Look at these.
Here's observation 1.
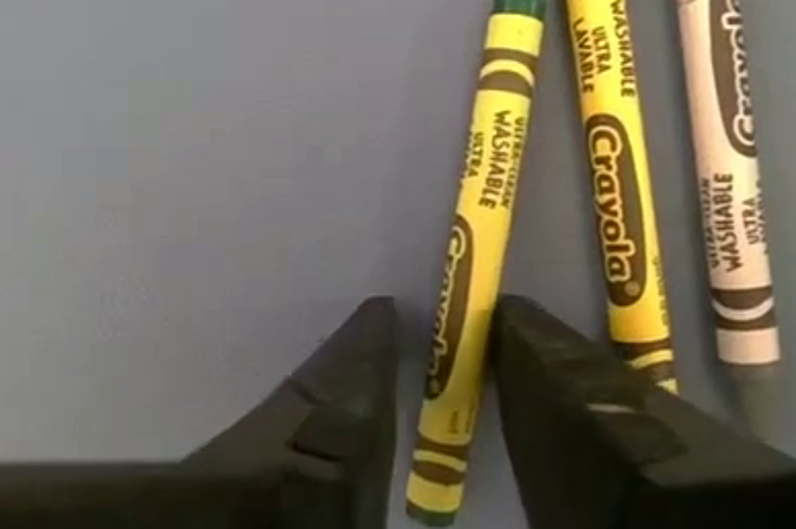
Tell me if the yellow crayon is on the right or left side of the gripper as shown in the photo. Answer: Right.
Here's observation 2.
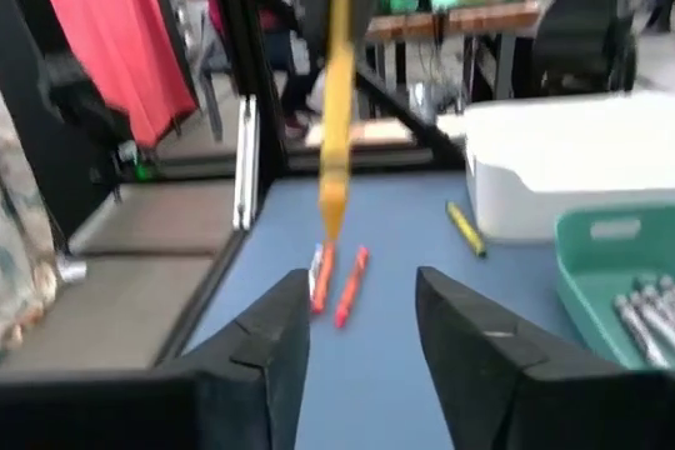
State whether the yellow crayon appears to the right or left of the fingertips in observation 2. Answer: Right.
